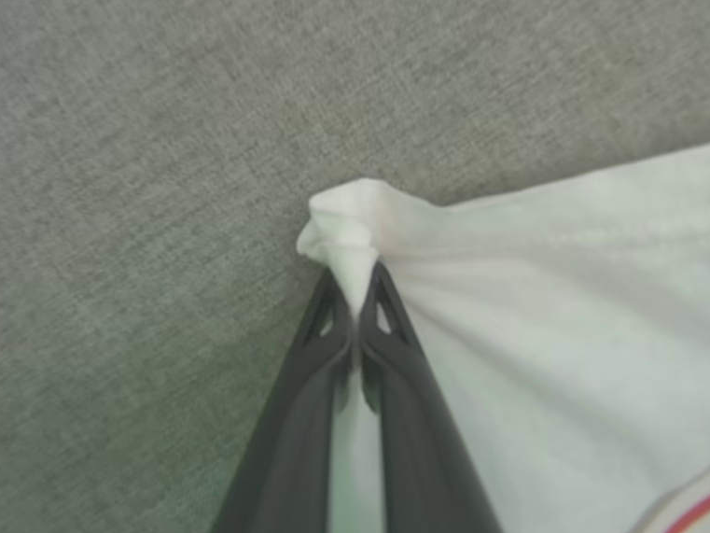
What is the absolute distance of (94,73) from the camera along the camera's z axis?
71 millimetres

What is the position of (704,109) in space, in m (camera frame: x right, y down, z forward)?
(0.066, -0.030, 0.085)

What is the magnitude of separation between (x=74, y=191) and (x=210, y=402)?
4.3 centimetres

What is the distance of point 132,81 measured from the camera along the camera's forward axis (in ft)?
0.235

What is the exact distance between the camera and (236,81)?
0.073m

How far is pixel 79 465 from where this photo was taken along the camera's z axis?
0.262 feet

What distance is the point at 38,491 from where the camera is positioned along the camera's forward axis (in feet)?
0.263

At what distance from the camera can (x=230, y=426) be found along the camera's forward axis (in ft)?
0.265

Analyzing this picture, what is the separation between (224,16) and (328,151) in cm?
2.8

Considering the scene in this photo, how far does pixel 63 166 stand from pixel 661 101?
106 mm

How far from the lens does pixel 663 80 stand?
8.0 cm

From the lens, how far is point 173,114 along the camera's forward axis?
0.238ft

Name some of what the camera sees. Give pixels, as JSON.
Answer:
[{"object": "white sleeve", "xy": [581, 298]}]

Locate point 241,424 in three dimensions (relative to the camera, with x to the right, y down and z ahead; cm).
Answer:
(-2.0, 2.8, 8.1)

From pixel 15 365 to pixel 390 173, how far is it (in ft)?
0.240
